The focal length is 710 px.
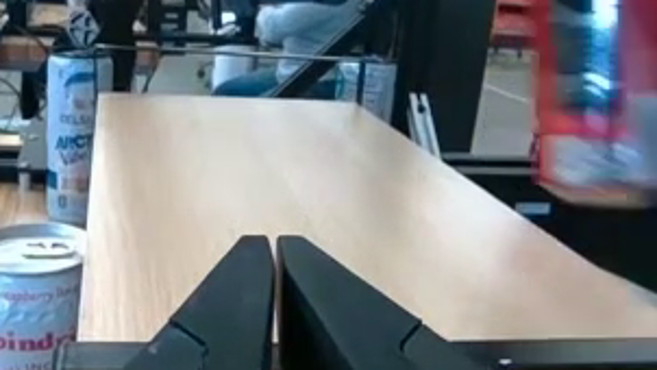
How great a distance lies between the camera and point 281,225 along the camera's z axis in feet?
0.967

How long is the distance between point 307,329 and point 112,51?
23.88 inches

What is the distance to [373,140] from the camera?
45.1 centimetres

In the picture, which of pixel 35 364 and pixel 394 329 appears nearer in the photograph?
pixel 394 329

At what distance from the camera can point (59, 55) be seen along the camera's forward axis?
1.928 feet

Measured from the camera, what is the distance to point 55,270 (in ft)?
0.934

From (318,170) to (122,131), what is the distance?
0.394 ft

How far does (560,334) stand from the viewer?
0.232 m

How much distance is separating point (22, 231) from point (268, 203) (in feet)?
0.381

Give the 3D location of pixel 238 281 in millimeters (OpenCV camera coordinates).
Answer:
(-11, 12, 87)

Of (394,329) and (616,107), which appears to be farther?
(616,107)

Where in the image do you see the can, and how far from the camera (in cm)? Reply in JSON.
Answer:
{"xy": [612, 66], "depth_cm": 33.4}

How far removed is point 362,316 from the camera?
0.259 ft

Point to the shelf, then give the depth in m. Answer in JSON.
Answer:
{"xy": [253, 186], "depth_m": 0.340}

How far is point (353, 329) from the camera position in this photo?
7.6 centimetres

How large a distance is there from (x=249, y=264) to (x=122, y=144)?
30.3 centimetres

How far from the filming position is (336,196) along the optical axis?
1.104 feet

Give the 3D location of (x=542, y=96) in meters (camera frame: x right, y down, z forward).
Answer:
(0.101, -0.043, 0.356)
